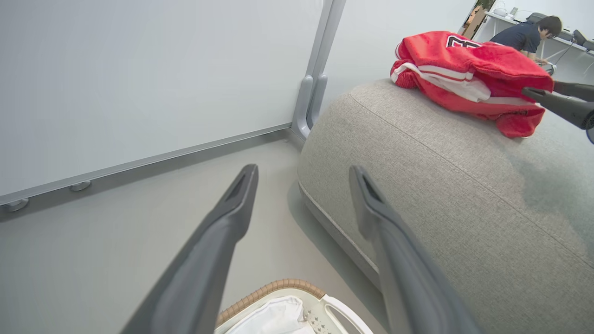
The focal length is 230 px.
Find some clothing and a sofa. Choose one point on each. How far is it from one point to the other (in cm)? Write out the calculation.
Clothing: pixel (469, 73), depth ≈ 30.3 cm
Sofa: pixel (441, 195), depth ≈ 29.6 cm
Offset across the image ≈ 17.4 cm
Depth offset = 30.3 - 29.6 = 0.7 cm
Distance = √(offset across the image² + depth offset²) = √(17.4² + 0.7²) = 17.4 cm
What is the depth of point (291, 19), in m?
0.519
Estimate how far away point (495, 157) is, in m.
0.295
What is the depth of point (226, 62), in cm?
48.7
